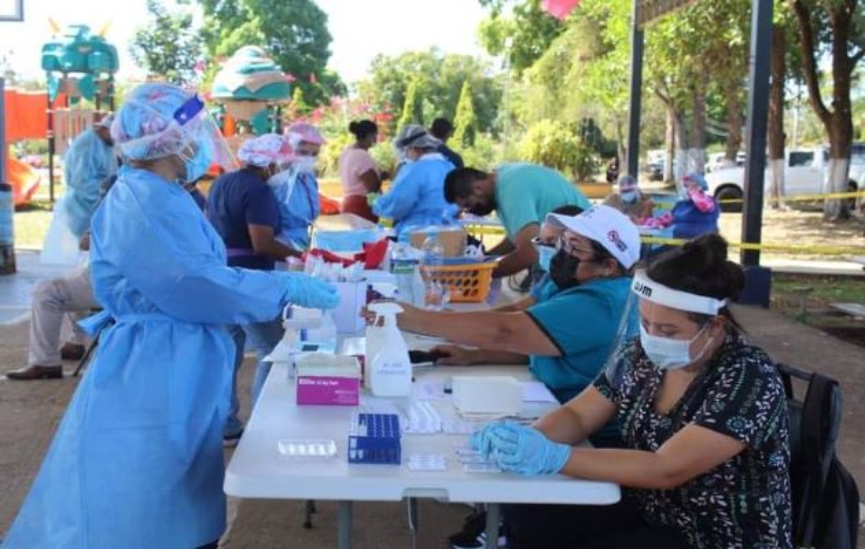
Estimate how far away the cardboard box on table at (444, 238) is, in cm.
507.4
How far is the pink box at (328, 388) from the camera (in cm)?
257.6
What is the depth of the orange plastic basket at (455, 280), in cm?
449.6
